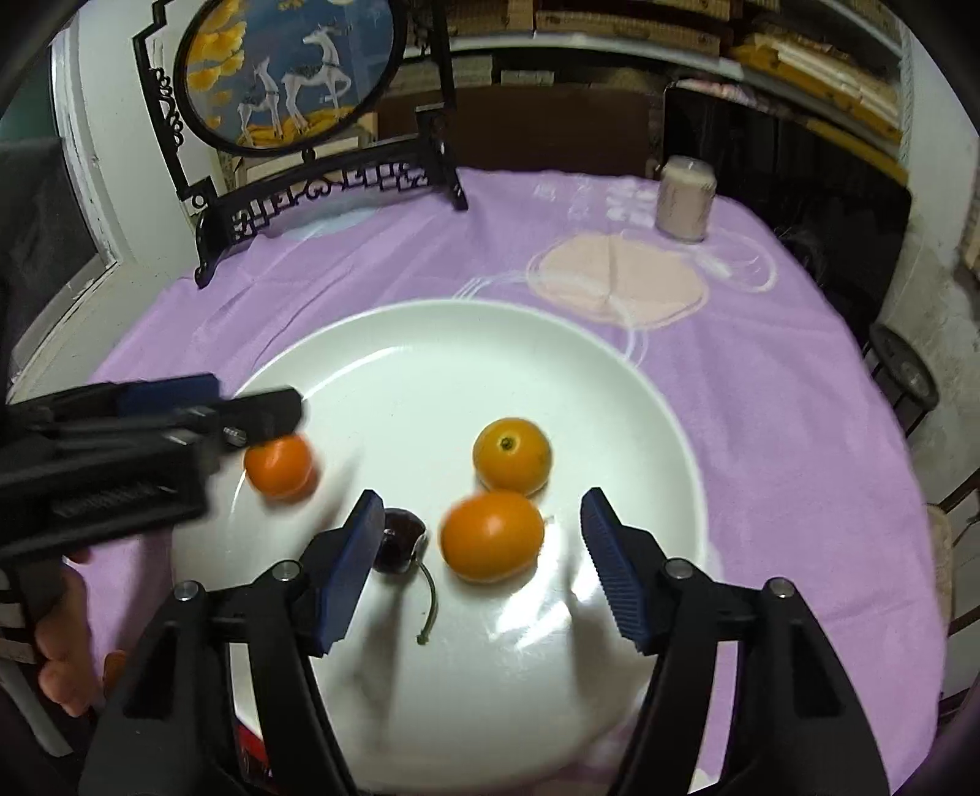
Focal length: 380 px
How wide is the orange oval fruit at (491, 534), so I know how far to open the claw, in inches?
Approximately 1.5 inches
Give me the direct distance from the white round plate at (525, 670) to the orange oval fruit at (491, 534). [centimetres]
Approximately 6.2 centimetres
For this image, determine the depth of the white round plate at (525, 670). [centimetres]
Approximately 12.1 centimetres
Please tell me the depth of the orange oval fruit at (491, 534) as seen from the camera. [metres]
Approximately 0.126 metres
